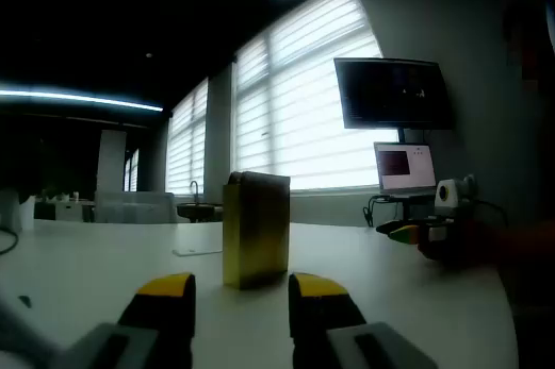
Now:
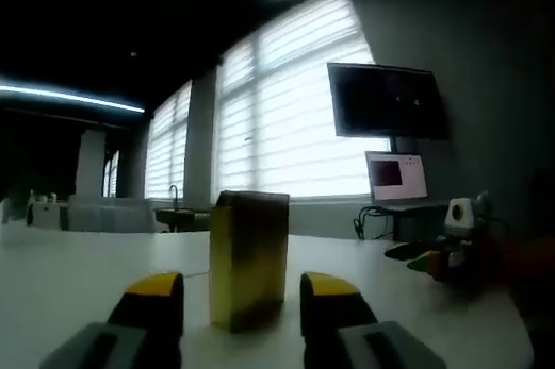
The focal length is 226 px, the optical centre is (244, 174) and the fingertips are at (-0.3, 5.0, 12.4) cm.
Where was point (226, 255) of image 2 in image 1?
[235, 228]
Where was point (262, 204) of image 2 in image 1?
[265, 183]
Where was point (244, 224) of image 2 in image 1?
[250, 201]
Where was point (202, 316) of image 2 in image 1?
[217, 280]
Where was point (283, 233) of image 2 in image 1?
[286, 210]
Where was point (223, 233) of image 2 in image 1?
[233, 208]
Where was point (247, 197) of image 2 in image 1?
[252, 177]
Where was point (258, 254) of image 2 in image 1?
[263, 226]
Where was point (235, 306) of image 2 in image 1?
[243, 272]
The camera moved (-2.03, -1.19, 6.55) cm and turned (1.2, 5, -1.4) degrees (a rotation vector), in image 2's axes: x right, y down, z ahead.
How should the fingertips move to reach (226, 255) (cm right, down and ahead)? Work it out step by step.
Same point in image 1: (235, 228)
Lens distortion: too large to triangulate
Depth by eye ≈ 23.2 cm
Right of the camera ≈ -2.0 cm
Down from the camera ≈ 8.8 cm
Offset = (right, down, depth) - fingertips = (-2.0, 8.8, 23.2) - (-0.3, 5.0, 12.4) = (-1.7, 3.8, 10.8) cm
Would the fingertips close on that exact spot? no
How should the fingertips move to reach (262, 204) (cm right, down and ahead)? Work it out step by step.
Same point in image 1: (265, 183)
Lens distortion: small
With the camera's turn undone = (265, 183) rotated by (-1.2, -5, 1.4) degrees = (245, 188)
Shift in x = 245 - 262 = -17 px
Pixels from centre = 245 - 244 = 1 px
Depth = (focal length × move right - pixels from centre × move ahead) / shift = (226 × (-2.03) - 1 × 6.55) / (-17) = (-458.78 - 6.55) / (-17) = -465.33 / (-17) = 27.4 cm
Right of the camera = (x - centre x) × depth / focal length = (262 - 244) × 27.4 / 226 = 2.2 cm
Down from the camera = (y - centre y) × depth / focal length = (204 - 174) × 27.4 / 226 = 3.6 cm
Offset = (right, down, depth) - fingertips = (2.2, 3.6, 27.4) - (-0.3, 5.0, 12.4) = (2.5, -1.4, 15.0) cm
Would the fingertips close on that exact spot? no
